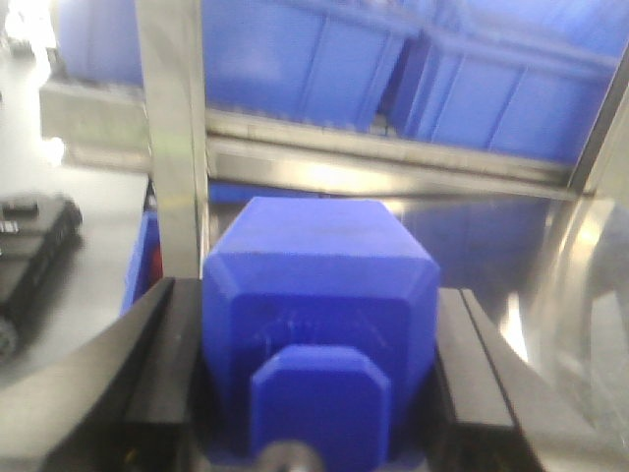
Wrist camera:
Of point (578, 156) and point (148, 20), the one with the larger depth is point (578, 156).
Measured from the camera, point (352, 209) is 12 centimetres away.
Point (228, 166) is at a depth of 61 centimetres.
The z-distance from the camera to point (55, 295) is 156 centimetres.
